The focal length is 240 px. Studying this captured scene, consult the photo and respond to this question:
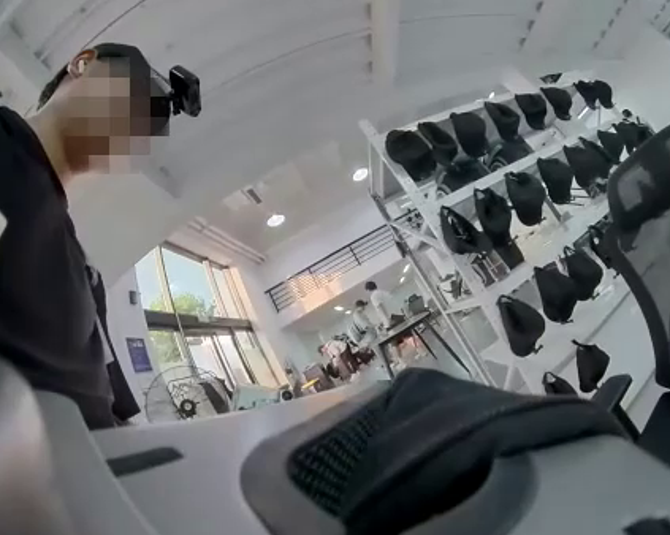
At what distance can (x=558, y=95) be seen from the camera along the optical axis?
855 millimetres

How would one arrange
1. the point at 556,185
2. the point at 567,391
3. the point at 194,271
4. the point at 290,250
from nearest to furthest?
the point at 567,391, the point at 556,185, the point at 194,271, the point at 290,250

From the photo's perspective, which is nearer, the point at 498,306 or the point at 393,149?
the point at 498,306

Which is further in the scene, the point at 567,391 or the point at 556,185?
the point at 556,185

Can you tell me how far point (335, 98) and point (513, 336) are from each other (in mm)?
2190

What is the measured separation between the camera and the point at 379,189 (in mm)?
1497

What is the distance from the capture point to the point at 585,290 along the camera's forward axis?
0.653 m

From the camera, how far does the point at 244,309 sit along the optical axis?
635.0 cm

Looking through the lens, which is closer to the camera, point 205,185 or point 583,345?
point 583,345

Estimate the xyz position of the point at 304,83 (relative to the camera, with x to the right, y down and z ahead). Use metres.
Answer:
(-0.305, -1.438, 1.659)

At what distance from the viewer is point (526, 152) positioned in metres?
1.047

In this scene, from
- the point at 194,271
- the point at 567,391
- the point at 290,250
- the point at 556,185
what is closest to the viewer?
the point at 567,391

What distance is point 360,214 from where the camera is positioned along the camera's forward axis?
695.2 centimetres

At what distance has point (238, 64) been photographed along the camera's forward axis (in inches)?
53.04

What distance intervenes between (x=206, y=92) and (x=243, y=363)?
16.797ft

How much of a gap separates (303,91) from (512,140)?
1606mm

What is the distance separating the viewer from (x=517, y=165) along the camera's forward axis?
2.863ft

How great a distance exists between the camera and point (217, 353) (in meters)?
4.670

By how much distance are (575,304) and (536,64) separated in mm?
3254

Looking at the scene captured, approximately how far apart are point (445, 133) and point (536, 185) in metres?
0.462

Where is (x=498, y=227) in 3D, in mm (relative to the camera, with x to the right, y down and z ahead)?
(622, -161, 776)

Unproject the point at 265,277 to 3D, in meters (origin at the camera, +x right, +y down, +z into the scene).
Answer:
(-1.965, 0.287, 6.882)

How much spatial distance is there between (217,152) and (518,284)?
2.250 metres
